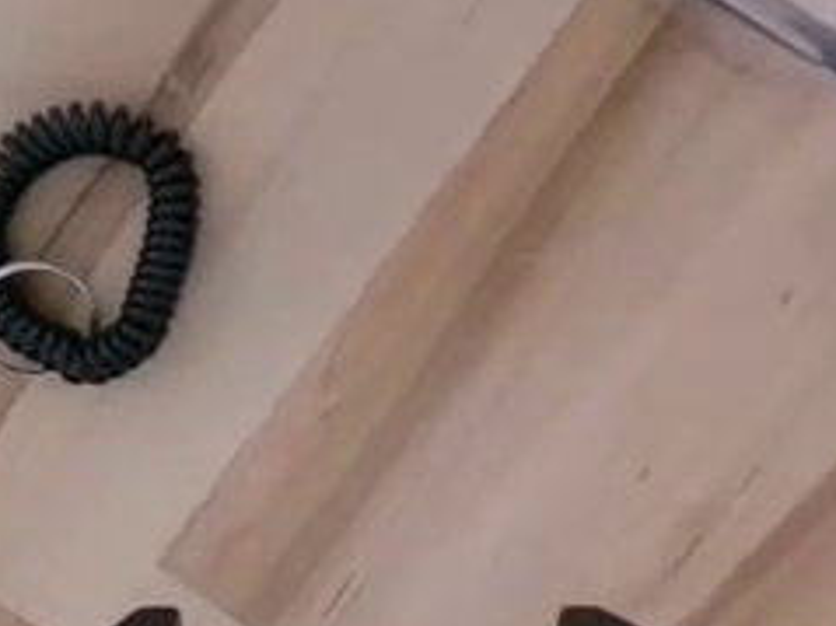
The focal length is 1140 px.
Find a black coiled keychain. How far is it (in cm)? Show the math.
Pixel: (71, 131)
Opposite edges: (29, 372), (117, 110)
Apparent span = √((117 - 29)² + (372 - 110)²) = 276 px
Actual span ≈ 5.3 cm
Distance from the camera = focal length · actual span / apparent span = 1140 · 5.3 / 276 = 21.9 cm
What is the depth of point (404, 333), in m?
0.22
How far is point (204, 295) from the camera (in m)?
0.22
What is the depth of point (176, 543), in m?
0.24
